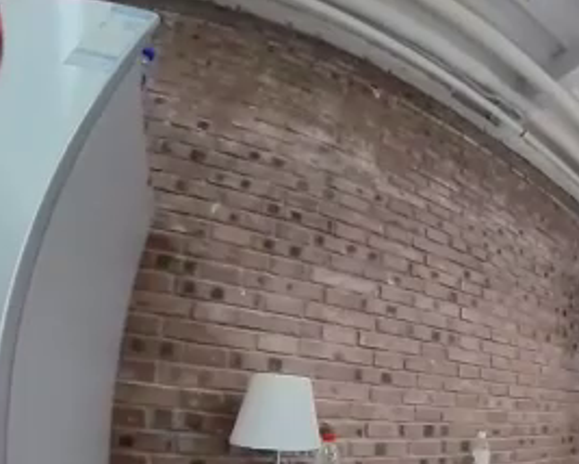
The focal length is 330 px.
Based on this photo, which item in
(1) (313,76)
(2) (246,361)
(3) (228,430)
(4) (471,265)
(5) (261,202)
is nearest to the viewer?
(3) (228,430)

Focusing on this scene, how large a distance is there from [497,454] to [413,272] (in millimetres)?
814

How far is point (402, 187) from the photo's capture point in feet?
4.153

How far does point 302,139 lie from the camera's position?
48.43 inches

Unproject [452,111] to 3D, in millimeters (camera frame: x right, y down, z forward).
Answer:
(754, -655, 1588)

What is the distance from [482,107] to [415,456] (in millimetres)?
1589

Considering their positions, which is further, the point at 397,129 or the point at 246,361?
the point at 397,129

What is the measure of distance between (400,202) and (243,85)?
0.698m

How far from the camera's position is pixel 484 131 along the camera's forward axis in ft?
5.323

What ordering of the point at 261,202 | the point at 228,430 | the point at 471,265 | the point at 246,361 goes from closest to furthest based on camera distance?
the point at 228,430
the point at 246,361
the point at 261,202
the point at 471,265

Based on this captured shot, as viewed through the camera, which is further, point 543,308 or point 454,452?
point 543,308

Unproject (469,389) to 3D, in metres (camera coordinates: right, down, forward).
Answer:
(0.639, 0.552, 0.974)

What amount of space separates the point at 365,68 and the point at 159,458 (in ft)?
5.318

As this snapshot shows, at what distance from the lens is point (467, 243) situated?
1251 millimetres

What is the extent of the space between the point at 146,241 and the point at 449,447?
1.155 m

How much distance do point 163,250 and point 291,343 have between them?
43.3cm

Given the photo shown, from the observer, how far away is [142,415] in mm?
762

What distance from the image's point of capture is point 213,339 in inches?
34.72

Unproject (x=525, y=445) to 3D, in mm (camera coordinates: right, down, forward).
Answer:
(950, 851, 910)

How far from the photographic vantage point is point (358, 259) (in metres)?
1.088

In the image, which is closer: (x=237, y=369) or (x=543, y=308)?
(x=237, y=369)

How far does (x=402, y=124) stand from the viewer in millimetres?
1418

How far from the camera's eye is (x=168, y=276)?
36.63 inches
